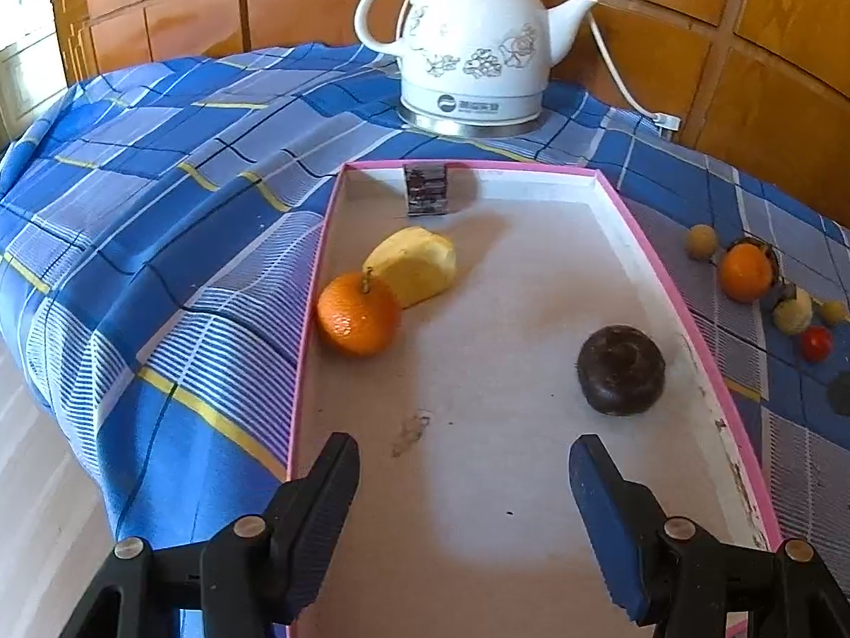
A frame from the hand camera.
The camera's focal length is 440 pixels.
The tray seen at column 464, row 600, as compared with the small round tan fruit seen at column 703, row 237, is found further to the left in the image.
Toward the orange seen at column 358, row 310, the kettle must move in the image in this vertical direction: down.
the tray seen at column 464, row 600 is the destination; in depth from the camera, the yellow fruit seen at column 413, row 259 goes closer
